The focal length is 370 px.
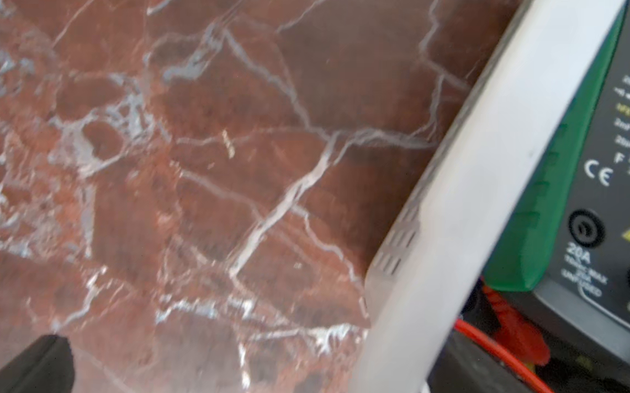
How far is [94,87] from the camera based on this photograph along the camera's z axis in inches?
6.12

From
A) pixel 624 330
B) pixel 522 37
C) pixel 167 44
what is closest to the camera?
pixel 522 37

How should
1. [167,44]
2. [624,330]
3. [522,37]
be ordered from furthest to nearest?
[167,44], [624,330], [522,37]

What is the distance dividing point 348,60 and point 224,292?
0.122 meters

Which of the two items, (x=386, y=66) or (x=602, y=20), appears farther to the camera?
(x=386, y=66)

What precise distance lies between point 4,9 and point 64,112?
0.055 m

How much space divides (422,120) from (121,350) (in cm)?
17.7

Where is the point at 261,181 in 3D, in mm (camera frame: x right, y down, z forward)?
(-27, -7, 178)

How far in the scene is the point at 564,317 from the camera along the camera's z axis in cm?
12.9

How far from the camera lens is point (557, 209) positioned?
129 millimetres

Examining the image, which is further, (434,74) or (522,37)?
(434,74)

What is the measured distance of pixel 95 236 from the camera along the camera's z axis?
160 mm

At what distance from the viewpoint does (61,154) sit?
0.505 ft

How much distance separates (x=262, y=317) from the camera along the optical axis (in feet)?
0.597

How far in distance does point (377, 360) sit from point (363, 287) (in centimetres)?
11.3

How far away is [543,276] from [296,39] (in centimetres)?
13.0

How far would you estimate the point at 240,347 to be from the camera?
0.592 feet

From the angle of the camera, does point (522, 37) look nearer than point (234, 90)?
Yes

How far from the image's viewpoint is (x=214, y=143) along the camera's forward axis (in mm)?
171

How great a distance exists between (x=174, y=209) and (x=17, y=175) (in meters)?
0.073

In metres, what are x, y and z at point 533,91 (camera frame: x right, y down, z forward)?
(0.045, -0.022, 0.086)

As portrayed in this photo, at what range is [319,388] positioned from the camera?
19.1cm

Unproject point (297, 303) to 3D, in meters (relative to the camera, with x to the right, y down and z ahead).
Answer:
(-0.010, 0.046, 0.186)
